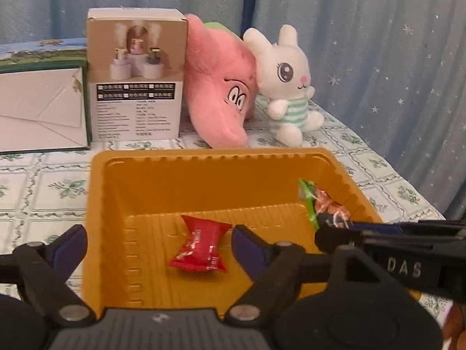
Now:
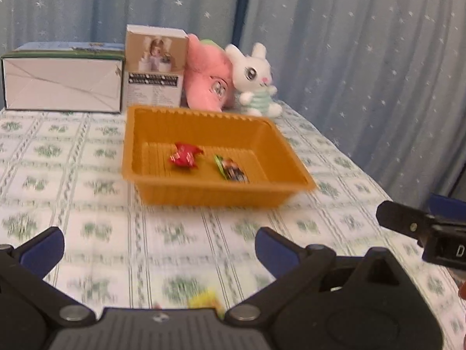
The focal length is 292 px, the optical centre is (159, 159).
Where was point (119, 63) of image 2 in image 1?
[77, 71]
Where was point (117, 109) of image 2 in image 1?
[83, 144]
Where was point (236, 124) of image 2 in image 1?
[278, 165]
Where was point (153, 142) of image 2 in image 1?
[143, 212]
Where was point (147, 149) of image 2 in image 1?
[133, 227]
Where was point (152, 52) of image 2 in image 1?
[130, 48]
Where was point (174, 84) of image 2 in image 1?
[170, 95]
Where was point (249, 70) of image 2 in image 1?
[283, 67]
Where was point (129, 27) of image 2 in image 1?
[92, 12]
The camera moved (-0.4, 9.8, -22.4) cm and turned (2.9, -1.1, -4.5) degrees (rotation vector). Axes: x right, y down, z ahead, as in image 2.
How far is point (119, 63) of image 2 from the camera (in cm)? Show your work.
Same point in image 1: (77, 71)
Lens distortion: too large to triangulate
Estimated depth ≈ 57.2 cm
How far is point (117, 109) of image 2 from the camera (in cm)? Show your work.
Same point in image 1: (83, 144)
Lens distortion: small
Without the rotation = (83, 144) rotated by (-2.9, 1.1, 4.5) degrees = (90, 153)
Disparity in y = 153 − 109 = 44 px
Pixels from centre = 153 − 159 = -6 px
Depth = (focal length × move down − pixels from centre × move ahead) ÷ disparity = (292 × 9.8 − (-6) × (-22.4)) ÷ 44 = (2861.6 − 134.4) ÷ 44 = 2727.2 ÷ 44 = 62.0 cm
